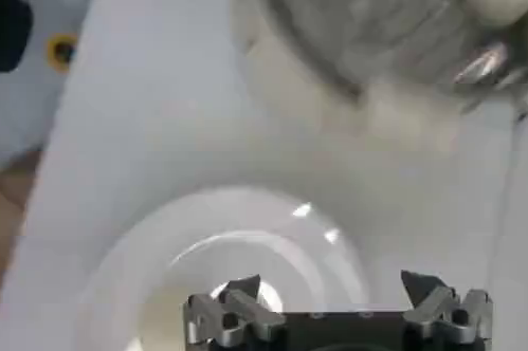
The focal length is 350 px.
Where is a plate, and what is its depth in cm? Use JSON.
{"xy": [186, 264], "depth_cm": 36.8}
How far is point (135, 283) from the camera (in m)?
0.347
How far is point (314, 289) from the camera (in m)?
0.414
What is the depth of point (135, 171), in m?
0.360
